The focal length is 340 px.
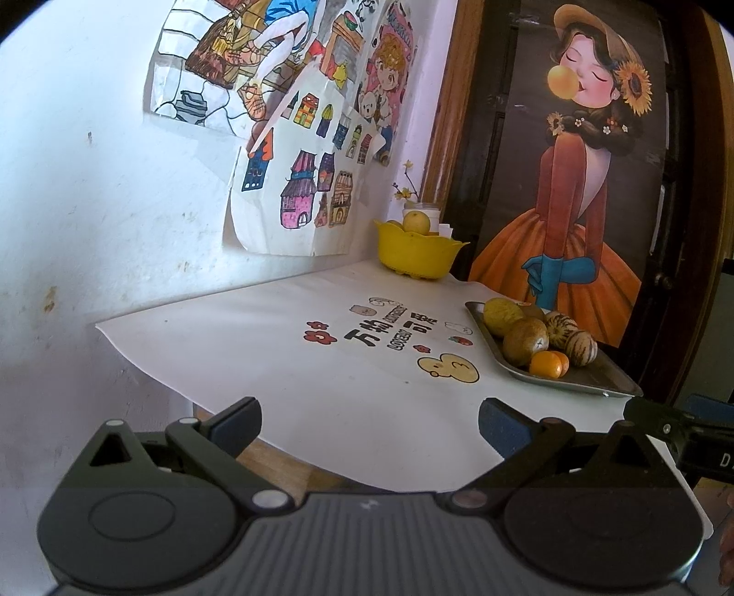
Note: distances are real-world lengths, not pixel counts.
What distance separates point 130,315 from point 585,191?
3.733 ft

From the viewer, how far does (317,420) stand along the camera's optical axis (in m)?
0.193

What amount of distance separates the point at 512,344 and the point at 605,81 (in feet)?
3.614

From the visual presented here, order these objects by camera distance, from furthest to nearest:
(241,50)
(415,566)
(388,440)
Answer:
(241,50) > (388,440) > (415,566)

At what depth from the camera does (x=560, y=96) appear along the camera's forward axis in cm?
79.2

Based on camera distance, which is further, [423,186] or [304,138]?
[423,186]

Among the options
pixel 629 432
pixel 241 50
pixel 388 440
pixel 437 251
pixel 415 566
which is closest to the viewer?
pixel 415 566

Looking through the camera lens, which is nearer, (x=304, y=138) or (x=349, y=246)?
(x=304, y=138)

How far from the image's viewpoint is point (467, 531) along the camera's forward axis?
0.049 m

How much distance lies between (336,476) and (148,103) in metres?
0.295

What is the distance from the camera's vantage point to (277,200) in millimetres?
402

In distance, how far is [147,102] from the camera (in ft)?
0.608

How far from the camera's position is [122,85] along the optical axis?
15.6 cm

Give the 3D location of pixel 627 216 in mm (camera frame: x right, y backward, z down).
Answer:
(828, -821, -325)

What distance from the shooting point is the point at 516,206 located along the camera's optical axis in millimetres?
937

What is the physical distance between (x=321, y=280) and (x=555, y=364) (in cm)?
35.1

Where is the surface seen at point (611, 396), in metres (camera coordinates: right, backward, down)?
(0.271, -0.302, 0.088)

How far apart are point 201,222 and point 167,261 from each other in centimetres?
5.4

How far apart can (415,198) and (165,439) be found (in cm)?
76.2

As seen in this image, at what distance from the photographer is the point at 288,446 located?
165mm

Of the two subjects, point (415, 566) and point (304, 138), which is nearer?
point (415, 566)

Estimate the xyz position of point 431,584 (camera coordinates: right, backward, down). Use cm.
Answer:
(0.9, -3.7, 3.9)

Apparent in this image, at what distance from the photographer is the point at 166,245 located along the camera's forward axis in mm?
266
